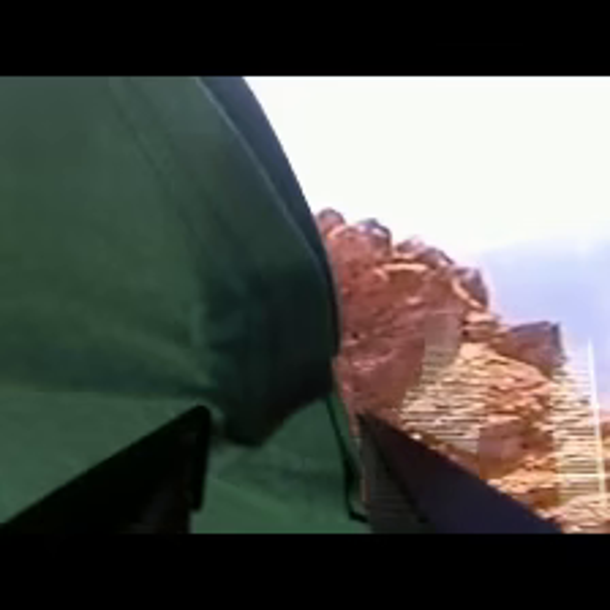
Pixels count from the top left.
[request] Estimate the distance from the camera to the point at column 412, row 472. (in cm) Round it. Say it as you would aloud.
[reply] Fifteen centimetres.
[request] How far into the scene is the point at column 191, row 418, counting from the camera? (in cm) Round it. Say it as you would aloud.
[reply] Nineteen centimetres.
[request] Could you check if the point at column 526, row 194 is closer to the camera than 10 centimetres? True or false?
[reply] False.
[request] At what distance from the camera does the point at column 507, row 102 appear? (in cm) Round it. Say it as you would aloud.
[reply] Fifteen centimetres.
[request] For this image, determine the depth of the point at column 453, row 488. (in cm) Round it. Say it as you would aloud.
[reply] Fourteen centimetres.
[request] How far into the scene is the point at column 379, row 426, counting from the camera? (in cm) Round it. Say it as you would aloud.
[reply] Eighteen centimetres.
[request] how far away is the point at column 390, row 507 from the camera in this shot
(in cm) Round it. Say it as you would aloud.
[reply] Sixteen centimetres.
